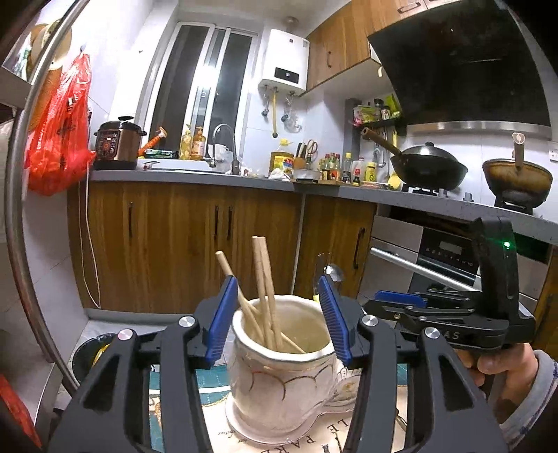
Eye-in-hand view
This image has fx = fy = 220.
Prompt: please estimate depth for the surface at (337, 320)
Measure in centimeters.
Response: 8.4

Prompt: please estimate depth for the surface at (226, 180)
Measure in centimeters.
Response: 91.7

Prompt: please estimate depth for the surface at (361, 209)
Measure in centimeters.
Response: 73.3

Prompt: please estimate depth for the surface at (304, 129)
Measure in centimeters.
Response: 158.6

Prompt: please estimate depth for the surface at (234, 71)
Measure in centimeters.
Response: 144.8

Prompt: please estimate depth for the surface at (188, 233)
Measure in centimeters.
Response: 92.2

